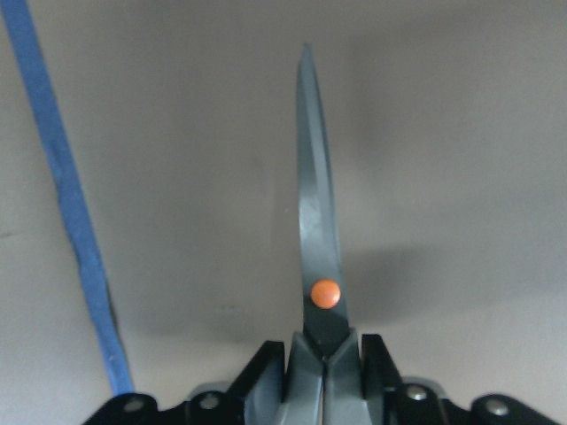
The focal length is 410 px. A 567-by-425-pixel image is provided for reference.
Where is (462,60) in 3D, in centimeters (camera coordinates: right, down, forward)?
(6.5, -5.6, 15.2)

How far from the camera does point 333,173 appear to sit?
159mm

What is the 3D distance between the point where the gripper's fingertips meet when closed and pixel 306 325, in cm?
3.2

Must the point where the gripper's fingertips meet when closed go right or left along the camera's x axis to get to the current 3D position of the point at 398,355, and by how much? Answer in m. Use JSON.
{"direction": "right", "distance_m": 0.037}

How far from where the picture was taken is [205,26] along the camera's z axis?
0.475 ft

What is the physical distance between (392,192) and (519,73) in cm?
6.5

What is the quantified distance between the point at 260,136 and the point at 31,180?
0.289 feet

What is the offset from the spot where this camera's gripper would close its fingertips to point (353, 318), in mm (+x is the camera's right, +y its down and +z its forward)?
(16, -13, 13)

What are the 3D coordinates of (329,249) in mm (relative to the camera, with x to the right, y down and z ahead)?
(14, 12, 134)

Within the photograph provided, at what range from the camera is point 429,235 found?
166 millimetres

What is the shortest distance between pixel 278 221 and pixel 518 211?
0.098m

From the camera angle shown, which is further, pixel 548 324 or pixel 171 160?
pixel 548 324

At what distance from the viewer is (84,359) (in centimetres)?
17.2

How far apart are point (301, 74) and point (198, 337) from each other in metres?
0.113

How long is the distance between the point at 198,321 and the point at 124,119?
0.086m

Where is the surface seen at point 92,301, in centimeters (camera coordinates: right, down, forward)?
(-7.9, 3.7, 16.6)

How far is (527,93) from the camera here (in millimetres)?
156

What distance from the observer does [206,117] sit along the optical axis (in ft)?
0.498

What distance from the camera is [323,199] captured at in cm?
13.2

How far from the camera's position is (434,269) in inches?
6.70

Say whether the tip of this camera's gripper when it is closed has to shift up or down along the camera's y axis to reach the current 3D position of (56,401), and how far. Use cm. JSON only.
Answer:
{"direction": "down", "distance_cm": 2.4}

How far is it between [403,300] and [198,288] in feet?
0.280

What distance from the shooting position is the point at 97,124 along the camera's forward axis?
5.93 inches

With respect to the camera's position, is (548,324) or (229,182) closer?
(229,182)
